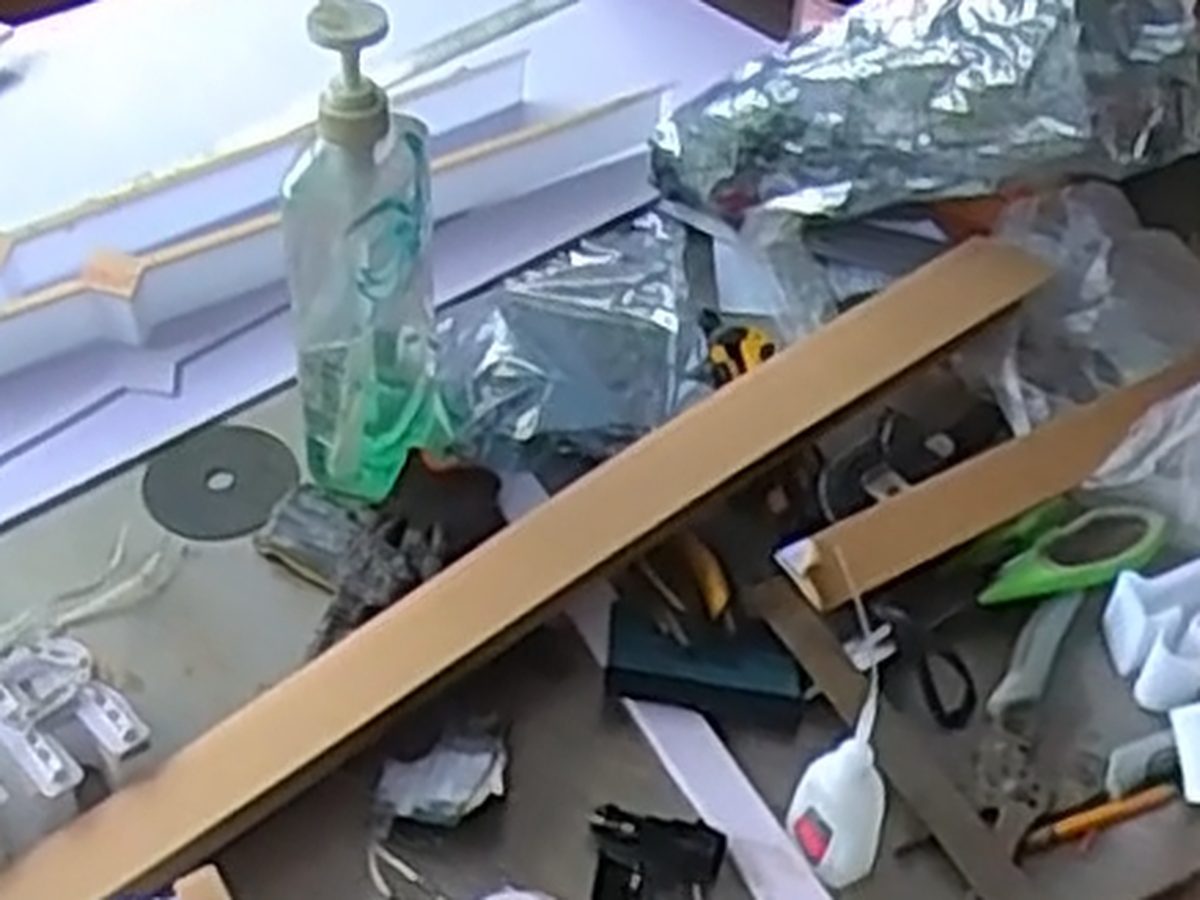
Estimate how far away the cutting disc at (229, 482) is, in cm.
90.1
